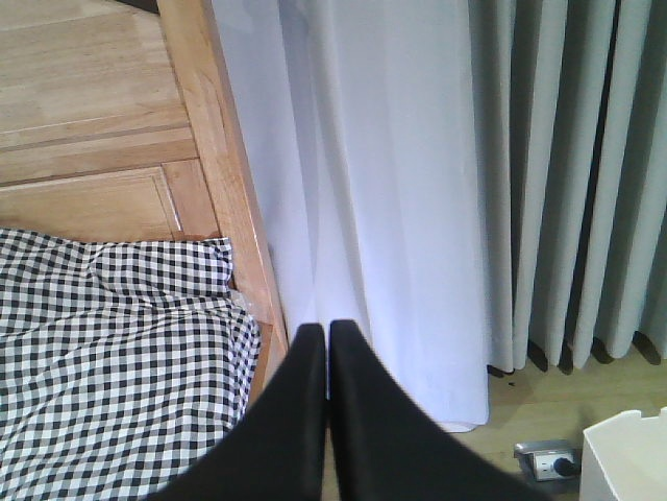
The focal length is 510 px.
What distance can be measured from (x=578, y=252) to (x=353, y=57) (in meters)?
0.684

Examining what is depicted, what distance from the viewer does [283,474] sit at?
6.3 cm

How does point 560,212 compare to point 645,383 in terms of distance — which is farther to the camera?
point 645,383

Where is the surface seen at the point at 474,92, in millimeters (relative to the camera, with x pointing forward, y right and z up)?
(937, 275, 245)

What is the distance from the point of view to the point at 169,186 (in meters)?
0.864

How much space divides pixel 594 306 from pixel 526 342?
0.577 feet

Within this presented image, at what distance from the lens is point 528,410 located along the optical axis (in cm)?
122.7

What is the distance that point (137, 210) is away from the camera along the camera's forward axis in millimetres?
888

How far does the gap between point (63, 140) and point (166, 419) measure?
1.536ft

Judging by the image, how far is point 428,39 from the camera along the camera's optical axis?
842 mm

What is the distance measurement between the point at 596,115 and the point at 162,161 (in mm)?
789

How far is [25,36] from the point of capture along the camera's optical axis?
754 mm

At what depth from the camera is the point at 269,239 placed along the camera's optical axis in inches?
39.44

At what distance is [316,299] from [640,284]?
29.07 inches

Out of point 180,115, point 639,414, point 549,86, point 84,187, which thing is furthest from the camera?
point 549,86

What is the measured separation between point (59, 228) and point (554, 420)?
1115 mm

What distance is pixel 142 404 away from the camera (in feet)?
2.256

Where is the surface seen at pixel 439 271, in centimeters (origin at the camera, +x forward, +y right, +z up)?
(100.3, 22.7, -8.4)

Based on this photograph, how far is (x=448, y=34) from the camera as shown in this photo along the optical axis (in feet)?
2.743

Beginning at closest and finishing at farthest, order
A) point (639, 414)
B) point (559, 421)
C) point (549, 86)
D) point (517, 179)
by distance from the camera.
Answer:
point (639, 414), point (549, 86), point (517, 179), point (559, 421)

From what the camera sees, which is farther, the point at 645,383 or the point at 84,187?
the point at 645,383

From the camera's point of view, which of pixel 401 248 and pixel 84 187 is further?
pixel 401 248

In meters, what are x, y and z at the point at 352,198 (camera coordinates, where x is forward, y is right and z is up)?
(0.906, 0.054, 0.052)
